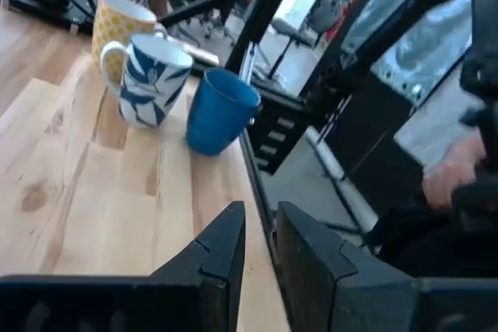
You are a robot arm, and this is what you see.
Prompt: After turning the image 90 degrees clockwise, is the tan mug at 119,24 above or below the blue mug at 219,111?
Response: Above

Prompt: After exchanging the two side halves of this picture, would the left half contain the tan mug at 119,24?
Response: No

